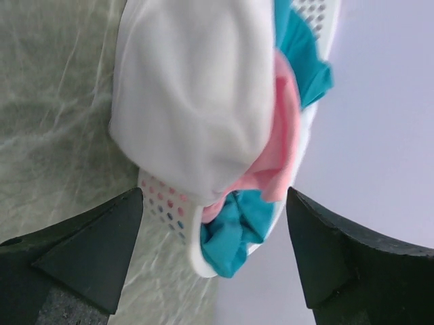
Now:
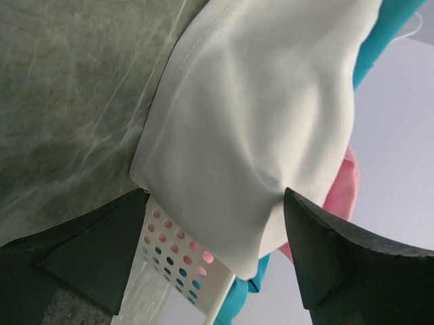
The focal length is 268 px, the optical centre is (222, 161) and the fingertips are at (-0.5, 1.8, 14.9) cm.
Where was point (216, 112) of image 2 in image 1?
[152, 63]
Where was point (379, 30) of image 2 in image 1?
out of view
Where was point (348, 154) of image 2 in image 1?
[278, 68]
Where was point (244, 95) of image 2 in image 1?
[175, 43]
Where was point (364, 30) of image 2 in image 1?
out of view
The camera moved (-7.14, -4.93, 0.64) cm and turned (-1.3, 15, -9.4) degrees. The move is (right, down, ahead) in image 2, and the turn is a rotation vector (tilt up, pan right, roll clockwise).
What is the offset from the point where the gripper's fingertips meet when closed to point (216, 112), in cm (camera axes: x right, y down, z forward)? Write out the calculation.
Same point in image 1: (152, 63)
Lens distortion: small
Corrected for the turn = (152, 63) rotated by (1.3, -15, 9.4) degrees = (89, 28)
Disparity in x = 89 - 216 = -127 px
Pixels from centre = 89 - 222 = -133 px
Depth = (focal length * move right - pixels from centre * move ahead) / disparity = (268 * (-7.14) - (-133) * 0.64) / (-127) = (-1913.52 - (-85.12)) / (-127) = -1828.4 / (-127) = 14.4 cm
Right of the camera = (x - centre x) * depth / focal length = (216 - 222) * 14.4 / 268 = -0.3 cm
Down from the camera = (y - centre y) * depth / focal length = (112 - 161) * 14.4 / 268 = -2.6 cm
Offset = (right, down, depth) - fingertips = (-0.3, -2.6, 14.4) - (-0.5, 1.8, 14.9) = (0.2, -4.4, -0.5) cm
Between the fingers? no
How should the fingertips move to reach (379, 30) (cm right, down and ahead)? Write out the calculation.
Same point in image 1: out of view, so can't triangulate
Depth by eye ~ 15.3 cm
Right of the camera ~ 9.1 cm
Down from the camera ~ -7.6 cm
Offset = (right, down, depth) - fingertips = (9.1, -7.6, 15.3) - (-0.5, 1.8, 14.9) = (9.6, -9.4, 0.4) cm
Between the fingers? no
